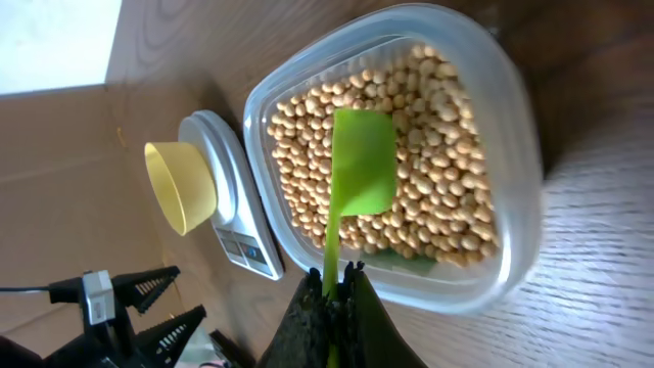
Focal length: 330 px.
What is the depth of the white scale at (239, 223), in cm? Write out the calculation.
Physical size ~ 22.0 cm
Opposite edges: (198, 112), (262, 275)
Size in pixels = sqrt((262 - 198)**2 + (275 - 112)**2) = 175 px
Distance from the camera = focal length * physical size / size in pixels = 330 * 22.0 / 175 = 41.5 cm
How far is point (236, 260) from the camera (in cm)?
48.9
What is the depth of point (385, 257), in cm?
16.9
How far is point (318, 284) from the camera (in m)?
0.090
